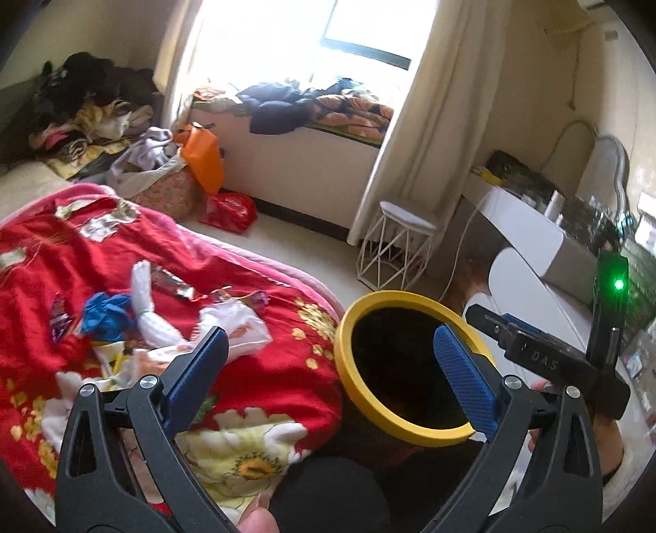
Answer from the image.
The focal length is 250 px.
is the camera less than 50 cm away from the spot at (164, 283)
yes

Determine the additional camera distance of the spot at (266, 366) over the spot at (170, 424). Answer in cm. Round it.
roughly 20 cm

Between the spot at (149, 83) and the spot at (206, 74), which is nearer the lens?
the spot at (149, 83)

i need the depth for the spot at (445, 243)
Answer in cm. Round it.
roughly 142 cm

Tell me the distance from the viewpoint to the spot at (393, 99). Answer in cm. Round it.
roughly 129 cm

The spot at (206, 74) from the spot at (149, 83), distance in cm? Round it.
roughly 51 cm

